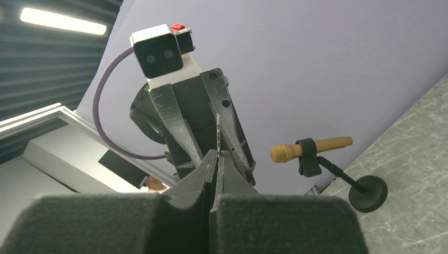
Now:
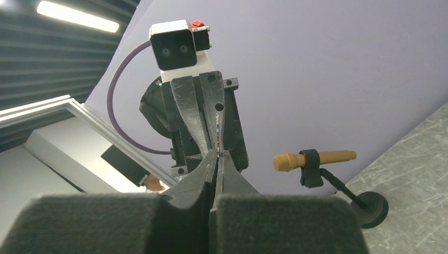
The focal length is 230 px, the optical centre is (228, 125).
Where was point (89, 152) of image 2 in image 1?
[86, 157]
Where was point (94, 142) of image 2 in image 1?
[91, 148]
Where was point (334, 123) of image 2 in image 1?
[329, 110]
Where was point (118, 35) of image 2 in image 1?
[105, 37]
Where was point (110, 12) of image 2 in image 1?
[95, 14]
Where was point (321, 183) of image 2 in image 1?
[319, 172]
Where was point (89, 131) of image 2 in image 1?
[84, 137]
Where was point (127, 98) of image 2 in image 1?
[118, 101]
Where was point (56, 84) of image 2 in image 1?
[48, 92]
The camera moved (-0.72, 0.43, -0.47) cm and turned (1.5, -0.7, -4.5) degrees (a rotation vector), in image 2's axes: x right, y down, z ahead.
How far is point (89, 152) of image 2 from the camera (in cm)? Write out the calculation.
In image 1: (86, 157)
Lens distortion: small
Corrected for the turn = (86, 157) rotated by (-1.5, 0.7, 4.5) degrees = (87, 152)
Shift in x = 87 - 89 = -2 px, too small to triangulate
Depth by eye ≈ 319.5 cm
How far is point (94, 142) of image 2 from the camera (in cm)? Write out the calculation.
In image 1: (91, 148)
Lens distortion: small
Corrected for the turn = (91, 148) rotated by (-1.5, 0.7, 4.5) degrees = (93, 143)
Shift in x = 93 - 94 = -1 px, too small to triangulate
Depth by eye ≈ 338.8 cm
